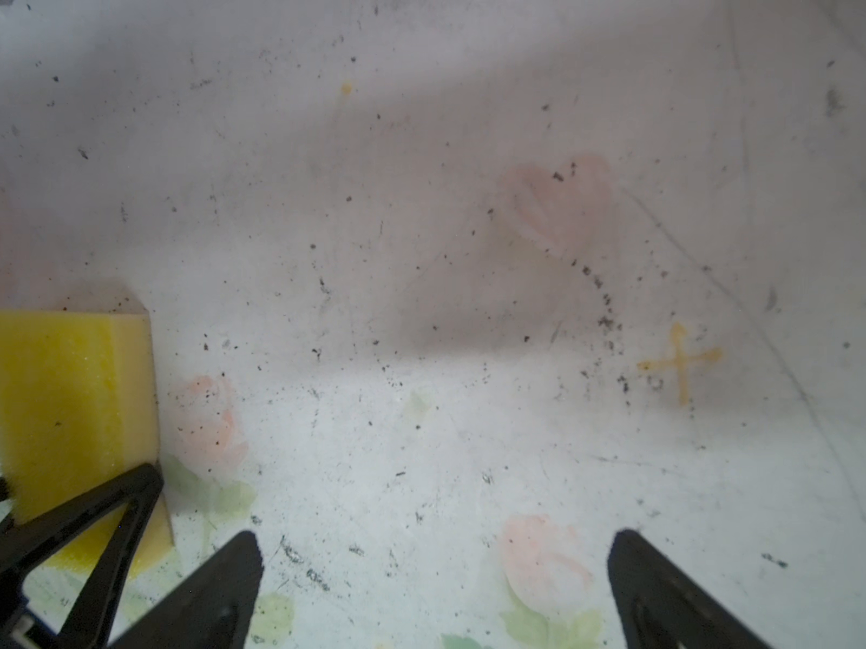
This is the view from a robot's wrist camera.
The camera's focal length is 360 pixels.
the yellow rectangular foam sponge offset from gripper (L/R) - 16.0 cm left
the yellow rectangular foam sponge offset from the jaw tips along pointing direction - 7.0 cm
